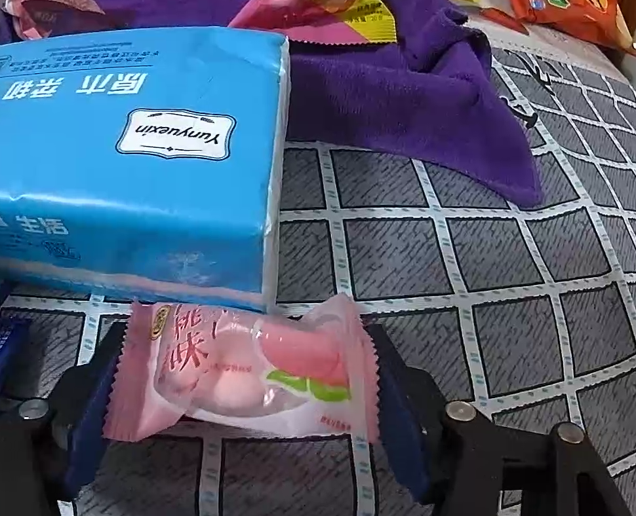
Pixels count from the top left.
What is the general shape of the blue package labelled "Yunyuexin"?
A rectangular block
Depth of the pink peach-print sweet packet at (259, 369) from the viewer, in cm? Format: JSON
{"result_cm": 9.5}
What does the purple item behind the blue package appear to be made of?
Soft, towel-like fabric
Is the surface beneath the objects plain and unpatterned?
No, the surface has a grid pattern of light lines on grey.
